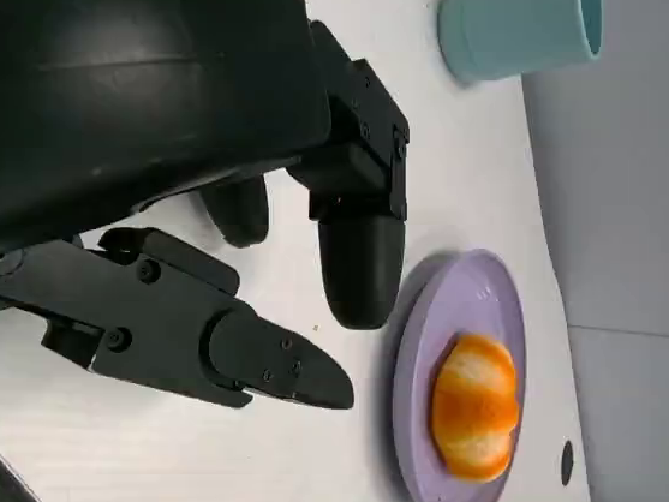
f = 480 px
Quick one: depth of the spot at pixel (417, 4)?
11.6 inches
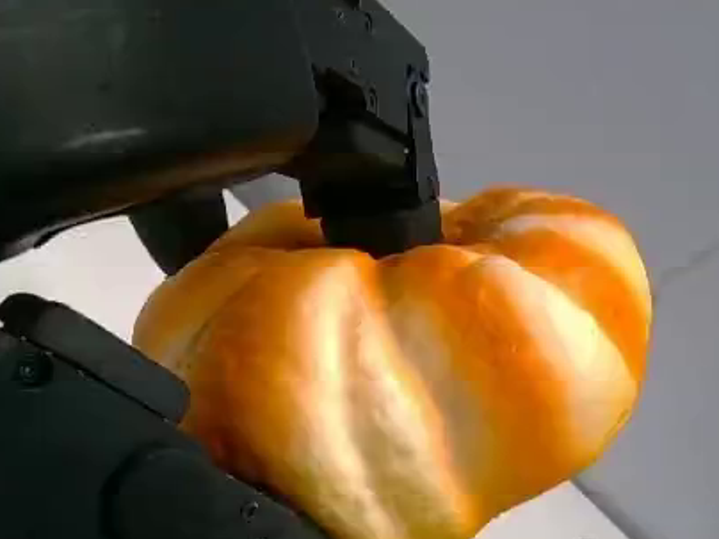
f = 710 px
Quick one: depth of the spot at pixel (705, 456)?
18.4 inches
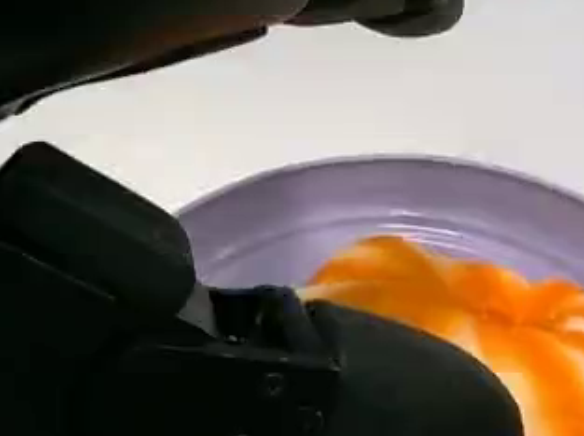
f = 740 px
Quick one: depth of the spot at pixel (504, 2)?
14.4 inches
